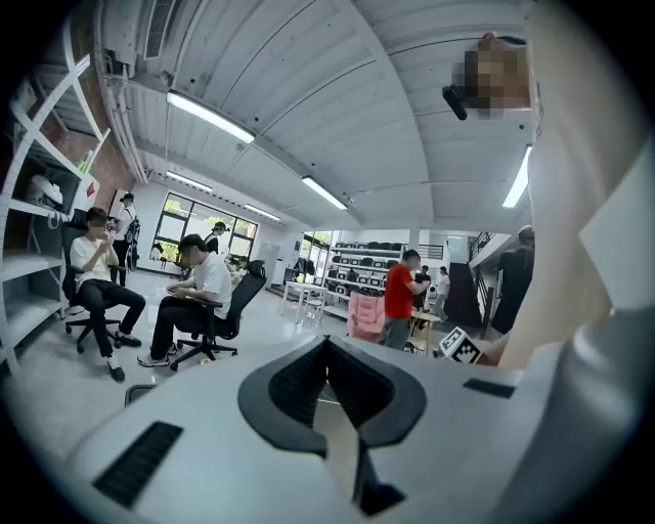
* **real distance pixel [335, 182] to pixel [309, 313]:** 122.7 in.
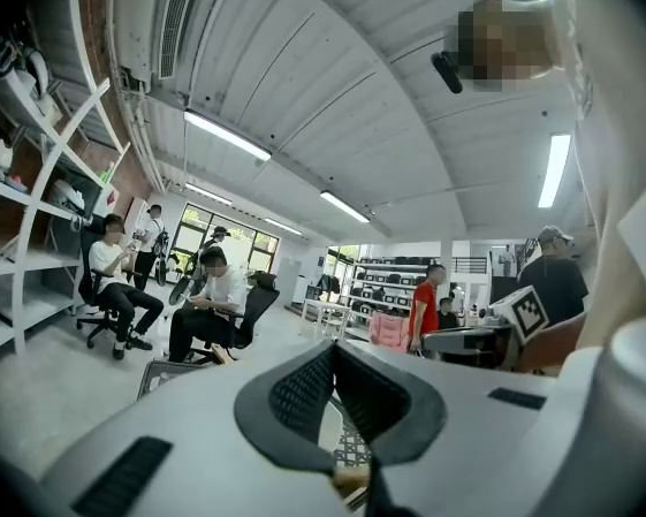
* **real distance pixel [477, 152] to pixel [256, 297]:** 122.8 in.
